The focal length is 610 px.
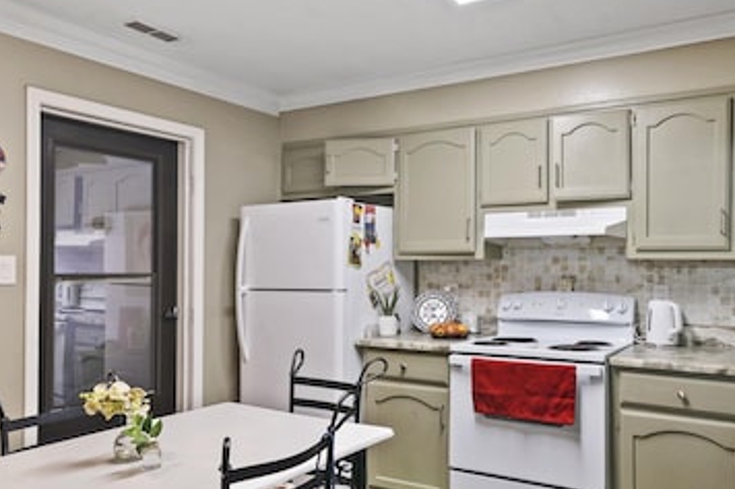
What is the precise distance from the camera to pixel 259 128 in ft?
13.0

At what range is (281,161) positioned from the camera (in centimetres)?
412

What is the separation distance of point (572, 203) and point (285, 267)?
63.0 inches

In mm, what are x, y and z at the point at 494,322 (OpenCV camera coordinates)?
(763, 465, 3519)

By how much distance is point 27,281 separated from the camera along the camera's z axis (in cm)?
282

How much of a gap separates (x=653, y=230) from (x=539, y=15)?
1.12 meters

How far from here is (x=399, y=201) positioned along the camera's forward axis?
357 centimetres

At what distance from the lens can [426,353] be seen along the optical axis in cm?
311

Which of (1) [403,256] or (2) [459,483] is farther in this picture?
(1) [403,256]

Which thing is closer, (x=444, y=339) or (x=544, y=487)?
(x=544, y=487)

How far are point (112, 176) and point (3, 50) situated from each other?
0.74 meters

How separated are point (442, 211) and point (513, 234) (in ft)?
1.63

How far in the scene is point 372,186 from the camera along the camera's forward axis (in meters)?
3.67

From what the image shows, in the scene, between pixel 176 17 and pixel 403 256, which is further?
pixel 403 256

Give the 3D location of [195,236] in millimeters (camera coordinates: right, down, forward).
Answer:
(-941, -45, 3538)

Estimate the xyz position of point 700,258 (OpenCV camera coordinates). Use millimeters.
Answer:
(1546, 67, 2634)

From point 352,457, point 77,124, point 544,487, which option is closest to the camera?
point 352,457

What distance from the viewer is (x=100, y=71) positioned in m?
3.14

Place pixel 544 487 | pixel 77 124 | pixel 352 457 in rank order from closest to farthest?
1. pixel 352 457
2. pixel 544 487
3. pixel 77 124

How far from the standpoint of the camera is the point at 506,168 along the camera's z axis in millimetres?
3177

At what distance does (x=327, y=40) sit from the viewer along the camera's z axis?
3007 mm

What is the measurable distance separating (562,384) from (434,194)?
1.34m

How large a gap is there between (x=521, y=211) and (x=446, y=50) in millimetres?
914
